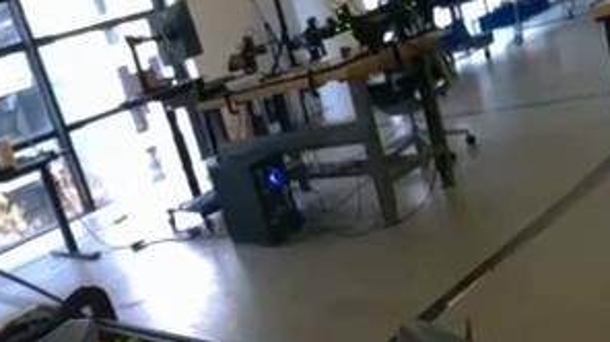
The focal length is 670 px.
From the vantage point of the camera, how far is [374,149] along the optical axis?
144.09 inches

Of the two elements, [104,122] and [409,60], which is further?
[104,122]

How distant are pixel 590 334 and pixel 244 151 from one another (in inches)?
88.44

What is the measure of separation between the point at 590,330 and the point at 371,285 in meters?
0.923

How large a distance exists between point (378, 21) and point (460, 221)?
1.089m

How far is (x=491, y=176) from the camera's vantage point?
395.5 cm

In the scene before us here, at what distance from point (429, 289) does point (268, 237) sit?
4.571 ft

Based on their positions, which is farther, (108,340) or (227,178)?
(227,178)

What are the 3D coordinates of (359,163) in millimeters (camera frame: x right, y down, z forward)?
(287, -34, 3860)

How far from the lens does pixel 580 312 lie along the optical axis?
7.428 ft

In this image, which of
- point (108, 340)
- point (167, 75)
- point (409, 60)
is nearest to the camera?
point (108, 340)

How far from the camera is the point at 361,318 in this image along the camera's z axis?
257.4 centimetres

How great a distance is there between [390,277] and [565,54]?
308.2cm

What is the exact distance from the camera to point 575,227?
297.5 cm

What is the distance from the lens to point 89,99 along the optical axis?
4.925 metres

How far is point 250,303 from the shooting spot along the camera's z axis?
299.9 centimetres

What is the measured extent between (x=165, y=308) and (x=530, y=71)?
339.4 centimetres

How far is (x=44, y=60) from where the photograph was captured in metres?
4.748

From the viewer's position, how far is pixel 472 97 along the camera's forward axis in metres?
5.281

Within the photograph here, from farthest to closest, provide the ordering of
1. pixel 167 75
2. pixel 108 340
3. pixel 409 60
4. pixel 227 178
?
1. pixel 167 75
2. pixel 227 178
3. pixel 409 60
4. pixel 108 340

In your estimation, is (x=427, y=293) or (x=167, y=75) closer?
(x=427, y=293)

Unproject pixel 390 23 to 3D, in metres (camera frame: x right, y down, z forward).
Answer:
(0.414, -0.740, 3.600)

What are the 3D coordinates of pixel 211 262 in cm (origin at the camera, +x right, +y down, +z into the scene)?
(-53.5, 51.7, 374.4)
